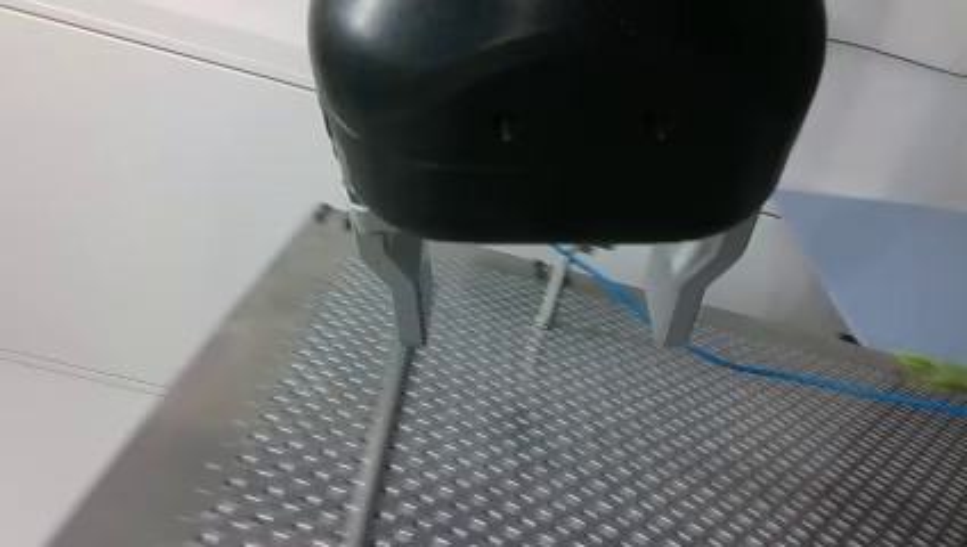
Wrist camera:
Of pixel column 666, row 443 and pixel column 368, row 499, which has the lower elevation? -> pixel column 666, row 443
